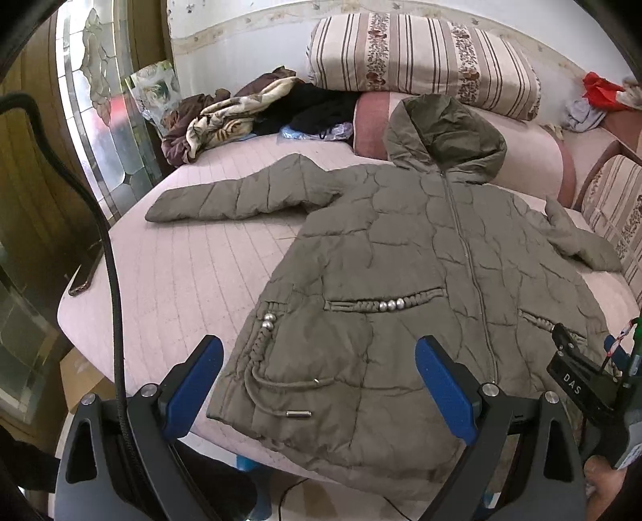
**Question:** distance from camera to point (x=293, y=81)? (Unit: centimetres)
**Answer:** 69.3 centimeters

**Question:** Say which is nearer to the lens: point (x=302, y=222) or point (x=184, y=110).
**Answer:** point (x=302, y=222)

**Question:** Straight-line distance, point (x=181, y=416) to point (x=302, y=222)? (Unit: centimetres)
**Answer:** 37.7 centimeters

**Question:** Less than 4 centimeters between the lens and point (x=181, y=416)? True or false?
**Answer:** false

